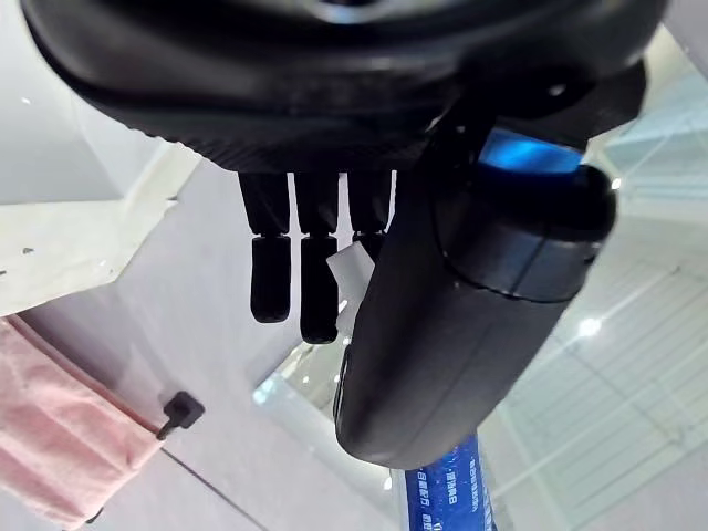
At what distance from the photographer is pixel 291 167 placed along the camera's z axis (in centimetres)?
7.7

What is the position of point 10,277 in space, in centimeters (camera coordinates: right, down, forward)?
(-35.3, -0.3, 32.4)

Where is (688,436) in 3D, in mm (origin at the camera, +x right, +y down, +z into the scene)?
(562, 277, 587)

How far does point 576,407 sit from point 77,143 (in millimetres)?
816

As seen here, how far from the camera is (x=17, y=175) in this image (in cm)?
27.3

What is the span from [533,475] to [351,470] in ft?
1.153

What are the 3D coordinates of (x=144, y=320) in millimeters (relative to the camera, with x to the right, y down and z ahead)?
(-376, 67, 557)

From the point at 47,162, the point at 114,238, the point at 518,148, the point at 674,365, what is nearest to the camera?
the point at 518,148

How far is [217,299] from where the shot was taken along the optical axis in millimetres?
537

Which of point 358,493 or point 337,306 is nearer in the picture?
point 337,306

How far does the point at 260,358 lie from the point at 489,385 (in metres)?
0.545

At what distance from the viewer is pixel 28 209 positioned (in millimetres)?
279

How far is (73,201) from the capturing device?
31.8cm

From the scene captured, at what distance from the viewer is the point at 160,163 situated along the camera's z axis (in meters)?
0.386

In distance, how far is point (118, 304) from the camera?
55.4cm

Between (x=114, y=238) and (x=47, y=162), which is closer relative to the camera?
(x=47, y=162)

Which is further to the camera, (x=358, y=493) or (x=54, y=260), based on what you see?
(x=358, y=493)

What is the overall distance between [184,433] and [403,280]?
0.695m

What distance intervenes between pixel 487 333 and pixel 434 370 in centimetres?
1.2

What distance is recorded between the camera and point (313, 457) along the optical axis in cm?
58.9

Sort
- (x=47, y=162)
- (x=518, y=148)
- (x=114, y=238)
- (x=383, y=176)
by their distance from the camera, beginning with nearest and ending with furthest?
(x=518, y=148) < (x=383, y=176) < (x=47, y=162) < (x=114, y=238)

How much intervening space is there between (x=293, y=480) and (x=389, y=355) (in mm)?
659

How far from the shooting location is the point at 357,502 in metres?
0.596
